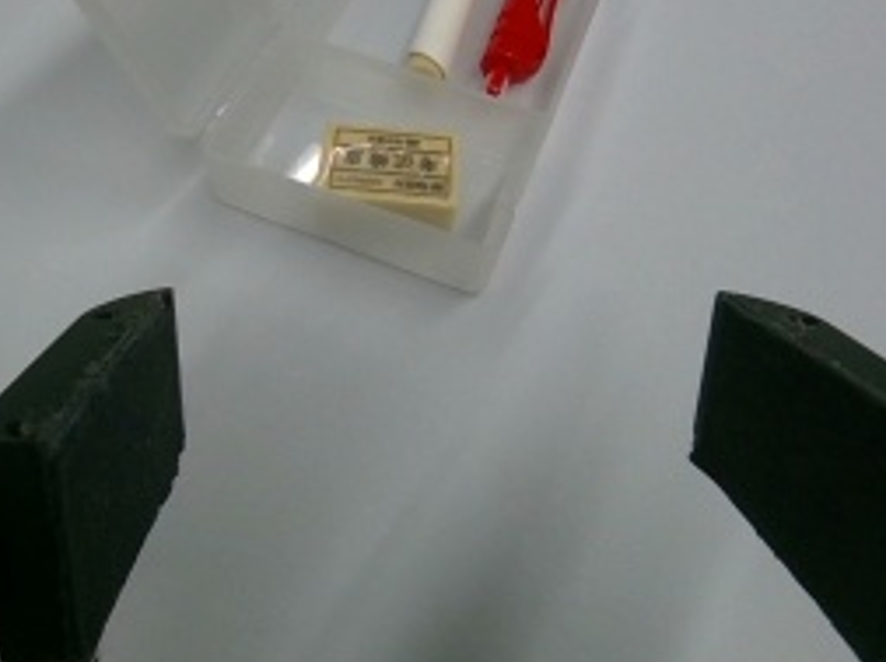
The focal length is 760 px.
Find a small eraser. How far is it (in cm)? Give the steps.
Location: (386, 166)
Opposite edges: (320, 165), (456, 182)
Size in the image = √((456 - 320)² + (182 - 165)²) = 137 px
True size ≈ 3.2 cm
Distance from the camera = focal length × true size / size in the image = 760 × 3.2 / 137 = 17.8 cm
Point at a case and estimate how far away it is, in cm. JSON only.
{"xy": [218, 36], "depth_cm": 18.3}
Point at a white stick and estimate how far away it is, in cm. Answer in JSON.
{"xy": [439, 33], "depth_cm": 20.6}
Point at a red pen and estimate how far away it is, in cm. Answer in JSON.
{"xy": [516, 50], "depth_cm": 20.6}
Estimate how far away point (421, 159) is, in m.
0.180
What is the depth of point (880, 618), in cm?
7.1
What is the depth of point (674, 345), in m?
0.173
